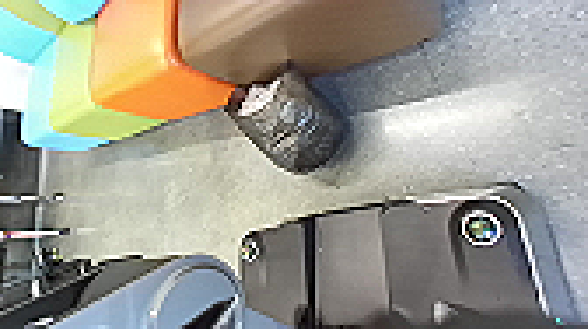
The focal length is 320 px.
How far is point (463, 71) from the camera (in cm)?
80.0
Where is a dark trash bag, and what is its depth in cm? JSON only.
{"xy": [288, 120], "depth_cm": 81.2}
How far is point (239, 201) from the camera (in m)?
1.29
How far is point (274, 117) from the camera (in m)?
0.80
